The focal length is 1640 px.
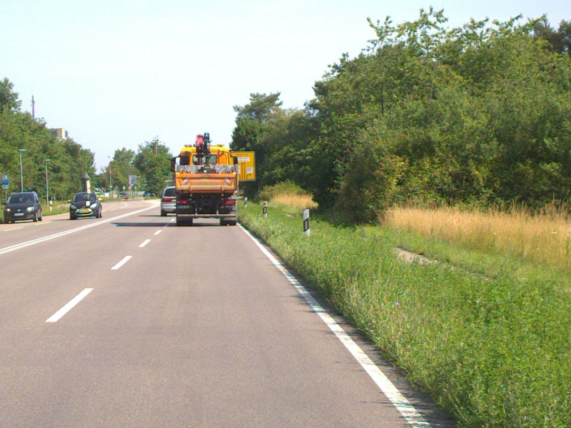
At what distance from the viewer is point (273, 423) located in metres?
10.6

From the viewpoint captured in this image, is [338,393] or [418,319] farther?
[418,319]

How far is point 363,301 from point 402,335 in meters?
3.81

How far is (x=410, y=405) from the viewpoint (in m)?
11.6

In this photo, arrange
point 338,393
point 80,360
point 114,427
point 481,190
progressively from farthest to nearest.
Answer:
1. point 481,190
2. point 80,360
3. point 338,393
4. point 114,427

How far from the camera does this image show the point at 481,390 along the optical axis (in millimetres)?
10365

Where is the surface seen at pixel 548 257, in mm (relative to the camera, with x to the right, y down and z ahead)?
(4851, 791, 30374)

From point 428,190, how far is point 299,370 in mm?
43033

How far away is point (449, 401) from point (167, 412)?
6.39 feet

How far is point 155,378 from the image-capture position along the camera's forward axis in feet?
42.8

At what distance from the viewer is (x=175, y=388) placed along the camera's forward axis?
1242 cm

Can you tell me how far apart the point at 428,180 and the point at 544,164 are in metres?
3.95

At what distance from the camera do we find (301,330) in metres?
17.5

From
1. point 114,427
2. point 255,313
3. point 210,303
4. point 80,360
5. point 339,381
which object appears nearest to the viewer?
point 114,427

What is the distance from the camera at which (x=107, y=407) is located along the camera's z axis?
11.3 m

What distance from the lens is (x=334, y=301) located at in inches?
845

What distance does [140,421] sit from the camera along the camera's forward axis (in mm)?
10764

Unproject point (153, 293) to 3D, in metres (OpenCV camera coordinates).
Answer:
(-1.88, 1.13, 23.31)

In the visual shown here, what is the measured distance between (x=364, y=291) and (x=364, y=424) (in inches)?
334

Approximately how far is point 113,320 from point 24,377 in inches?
219

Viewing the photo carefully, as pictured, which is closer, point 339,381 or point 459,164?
point 339,381

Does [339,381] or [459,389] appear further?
[339,381]

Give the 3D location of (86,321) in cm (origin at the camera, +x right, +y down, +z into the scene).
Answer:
(-225, 121, 1842)
